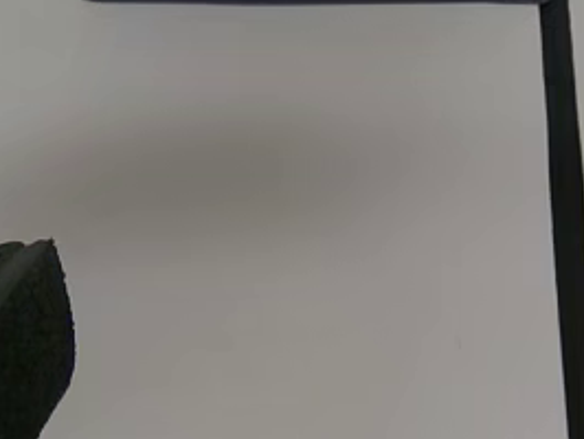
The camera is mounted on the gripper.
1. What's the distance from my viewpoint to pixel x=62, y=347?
4.7 in.
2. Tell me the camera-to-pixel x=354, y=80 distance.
20.0 in.
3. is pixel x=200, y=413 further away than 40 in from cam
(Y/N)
N.
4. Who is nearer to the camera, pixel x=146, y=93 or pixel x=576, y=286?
Pixel x=576, y=286.
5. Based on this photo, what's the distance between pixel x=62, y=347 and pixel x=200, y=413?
12.8 in.
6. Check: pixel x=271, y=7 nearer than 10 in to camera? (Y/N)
N.
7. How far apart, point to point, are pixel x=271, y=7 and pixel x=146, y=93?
3.7 in.
